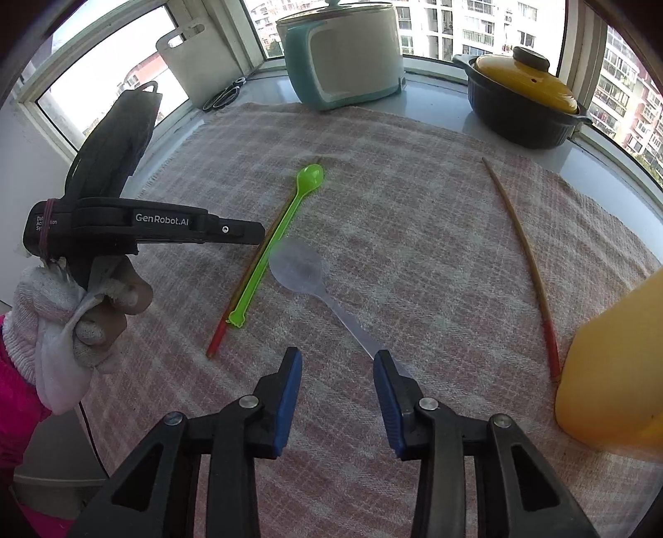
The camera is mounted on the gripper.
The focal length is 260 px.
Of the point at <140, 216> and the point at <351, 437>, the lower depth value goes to the point at <140, 216>.
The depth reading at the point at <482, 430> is 6.2 cm.
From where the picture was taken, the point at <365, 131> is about 25.5 cm away.
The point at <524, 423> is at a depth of 12.2 cm.
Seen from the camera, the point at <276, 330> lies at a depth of 18.5 cm.
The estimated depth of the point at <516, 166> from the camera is 19.9 cm.
